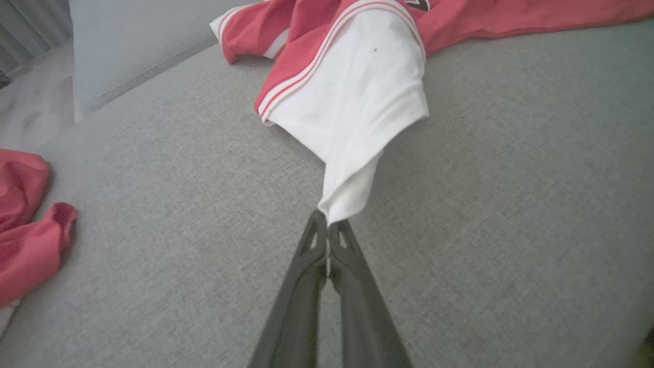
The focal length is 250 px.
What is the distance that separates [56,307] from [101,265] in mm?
33

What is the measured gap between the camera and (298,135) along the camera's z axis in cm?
15.0

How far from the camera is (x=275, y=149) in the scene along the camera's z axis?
168mm

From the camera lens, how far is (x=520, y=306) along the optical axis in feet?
0.358

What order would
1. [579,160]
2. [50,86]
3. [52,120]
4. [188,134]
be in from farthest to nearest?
1. [50,86]
2. [52,120]
3. [188,134]
4. [579,160]

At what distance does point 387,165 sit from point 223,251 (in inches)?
4.11

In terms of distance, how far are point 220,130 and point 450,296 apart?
0.184 metres

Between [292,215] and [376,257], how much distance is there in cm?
5.1

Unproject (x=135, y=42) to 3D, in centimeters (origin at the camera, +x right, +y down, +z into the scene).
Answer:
(-36.6, -29.3, 45.7)

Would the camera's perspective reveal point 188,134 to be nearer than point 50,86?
Yes

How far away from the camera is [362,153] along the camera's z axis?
3.97 inches

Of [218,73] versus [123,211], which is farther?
[218,73]

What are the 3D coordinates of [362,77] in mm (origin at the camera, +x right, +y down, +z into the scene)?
(17, -55, 117)

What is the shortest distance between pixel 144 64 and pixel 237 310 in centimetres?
51.2

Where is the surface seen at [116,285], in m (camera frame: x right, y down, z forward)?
(-0.117, 0.050, 0.134)

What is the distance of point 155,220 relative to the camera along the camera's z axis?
15.3 cm

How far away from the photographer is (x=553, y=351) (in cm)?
10.1

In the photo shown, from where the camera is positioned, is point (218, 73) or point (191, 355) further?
point (218, 73)

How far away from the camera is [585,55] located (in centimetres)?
17.7

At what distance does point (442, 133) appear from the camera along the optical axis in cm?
15.5

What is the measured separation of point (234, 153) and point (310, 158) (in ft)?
0.183

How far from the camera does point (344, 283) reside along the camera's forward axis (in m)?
0.075

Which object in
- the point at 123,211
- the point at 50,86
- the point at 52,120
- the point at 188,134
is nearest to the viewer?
the point at 123,211
